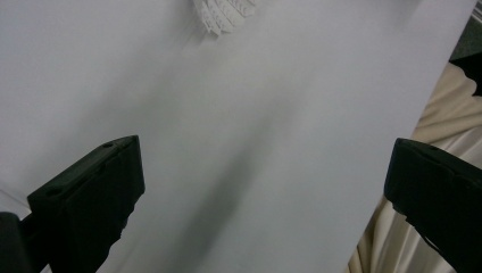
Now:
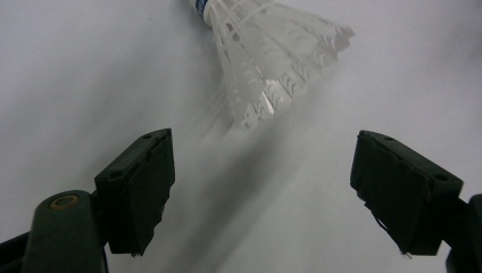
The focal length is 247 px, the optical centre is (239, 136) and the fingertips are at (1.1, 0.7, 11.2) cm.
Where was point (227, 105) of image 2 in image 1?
[199, 25]
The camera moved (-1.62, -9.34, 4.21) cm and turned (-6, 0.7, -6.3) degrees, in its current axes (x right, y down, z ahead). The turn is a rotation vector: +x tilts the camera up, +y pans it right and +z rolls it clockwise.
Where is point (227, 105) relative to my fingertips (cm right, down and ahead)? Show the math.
Same point in image 1: (199, 25)
Lens distortion: small
Without the rotation = (199, 25) rotated by (6, -0.7, 6.3) degrees = (208, -12)
Shift in y = -12 − 105 = -117 px
Pixels from centre = -12 − 136 = -148 px
Depth = (focal length × move down − pixels from centre × move ahead) ÷ shift = (247 × (-9.34) − (-148) × 4.21) ÷ (-117) = (-2306.98 − (-623.08)) ÷ (-117) = -1683.9 ÷ (-117) = 14.4 cm
Right of the camera = (x − centre x) × depth ÷ focal length = (227 − 239) × 14.4 ÷ 247 = -0.7 cm
Down from the camera = (y − centre y) × depth ÷ focal length = (105 − 136) × 14.4 ÷ 247 = -1.8 cm
From the fingertips = (right, down, depth) − fingertips = (-0.7, -1.8, 14.4) − (1.1, 0.7, 11.2) = (-1.8, -2.5, 3.2) cm
Between the fingers? no
